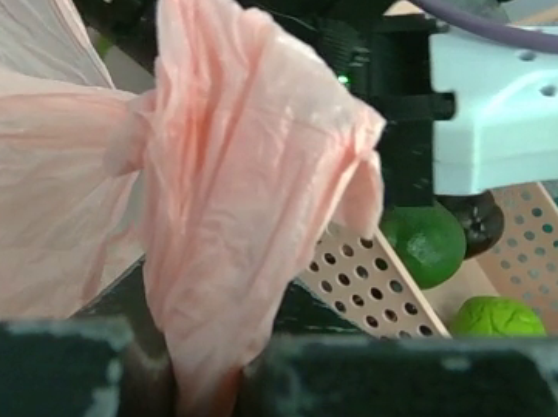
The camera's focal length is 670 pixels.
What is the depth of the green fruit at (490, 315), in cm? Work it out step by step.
True span: about 5.4 cm
Endpoints: (455, 315), (537, 315)
Apparent span = 537 - 455 = 82 px
Depth = focal length * true span / apparent span = 670 * 5.4 / 82 = 44.1 cm
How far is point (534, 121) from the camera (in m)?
0.251
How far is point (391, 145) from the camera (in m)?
0.263
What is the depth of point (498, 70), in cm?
25.7
